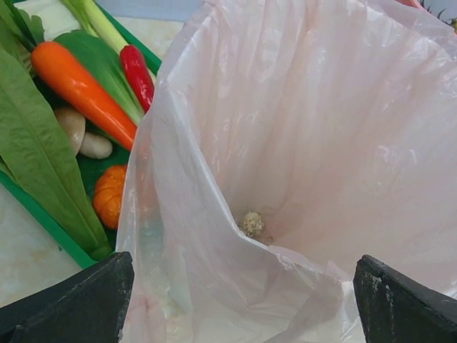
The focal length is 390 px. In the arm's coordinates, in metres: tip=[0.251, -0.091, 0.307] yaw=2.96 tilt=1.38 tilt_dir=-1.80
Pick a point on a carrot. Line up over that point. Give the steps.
Carrot: pixel (58, 67)
Spot straight below the gripper: (195, 324)
Error right in the image ~ -0.148 m
Error up in the image ~ 0.273 m
Image right, in the arm's axes = (cos(yaw), sin(yaw)) = (cos(2.96), sin(2.96)) = (-0.984, 0.181)
Image up, in the arm's axes = (-sin(yaw), cos(yaw)) = (-0.181, -0.984)
Move = error right * image right + error up * image up = -0.148 * (-0.984, 0.181) + 0.273 * (-0.181, -0.984) = (0.096, -0.295) m
Goal = tip + move = (0.251, -0.091) + (0.096, -0.295) = (0.347, -0.386) m
Distance to move = sqrt(0.096**2 + (-0.295)**2) = 0.310 m
Lined up to begin with (within 0.02 m)? 0.310 >= 0.02, so no
